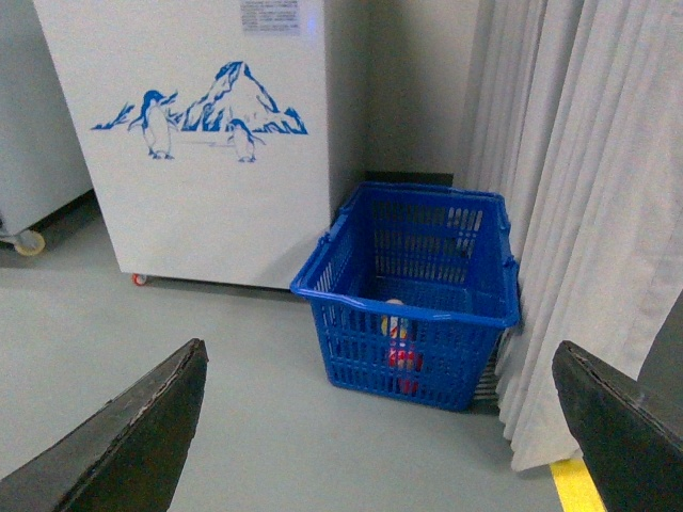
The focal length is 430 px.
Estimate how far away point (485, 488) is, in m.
0.635
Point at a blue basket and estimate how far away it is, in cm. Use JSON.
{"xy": [425, 245], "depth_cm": 100.4}
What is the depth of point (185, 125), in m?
0.784
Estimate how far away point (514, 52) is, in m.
0.814
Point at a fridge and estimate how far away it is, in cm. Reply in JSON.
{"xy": [217, 111], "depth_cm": 75.8}
